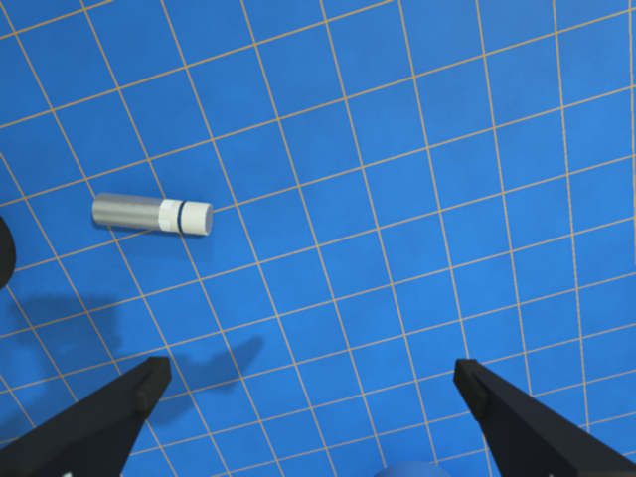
In this image, the depth of the spot at (140, 452) is roughly 0.299 meters.
The distance between the lens and the battery near (152, 213) is 0.219 meters.
In this image, the depth of the spot at (604, 389) is roughly 0.292 meters.
From where the picture was taken, the spot at (174, 226) is about 0.222 meters away.
The photo places the spot at (527, 92) at a depth of 0.223 meters.
In camera coordinates, the spot at (441, 101) has a depth of 0.223 meters.
The spot at (192, 325) has a depth from the camera of 0.265 meters.
